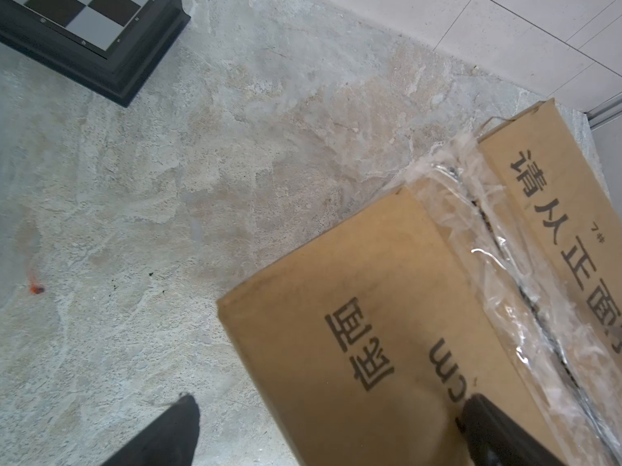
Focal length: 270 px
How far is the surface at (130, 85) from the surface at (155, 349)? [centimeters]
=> 21.9 cm
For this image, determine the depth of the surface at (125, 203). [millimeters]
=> 245 mm
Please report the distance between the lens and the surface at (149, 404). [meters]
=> 0.208 m
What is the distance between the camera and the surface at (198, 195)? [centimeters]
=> 26.6 cm
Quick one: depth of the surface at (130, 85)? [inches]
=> 10.6 in
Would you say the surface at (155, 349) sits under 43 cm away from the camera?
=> Yes
